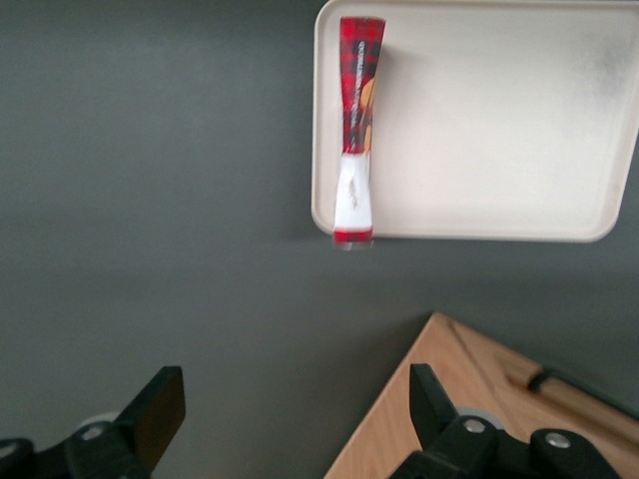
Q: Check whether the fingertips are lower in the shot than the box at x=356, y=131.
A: Yes.
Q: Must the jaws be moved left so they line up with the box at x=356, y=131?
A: No.
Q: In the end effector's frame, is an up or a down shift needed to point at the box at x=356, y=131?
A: The gripper should go up.
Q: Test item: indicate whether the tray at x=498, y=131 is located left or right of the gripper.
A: For the tray at x=498, y=131, it's right.
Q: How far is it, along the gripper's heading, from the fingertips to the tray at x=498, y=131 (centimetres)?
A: The tray at x=498, y=131: 32.1 centimetres.
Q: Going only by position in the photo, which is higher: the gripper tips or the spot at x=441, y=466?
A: In the photo, the gripper tips appear higher than the spot at x=441, y=466.
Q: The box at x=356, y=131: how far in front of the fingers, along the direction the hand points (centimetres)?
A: Still 22.2 centimetres.
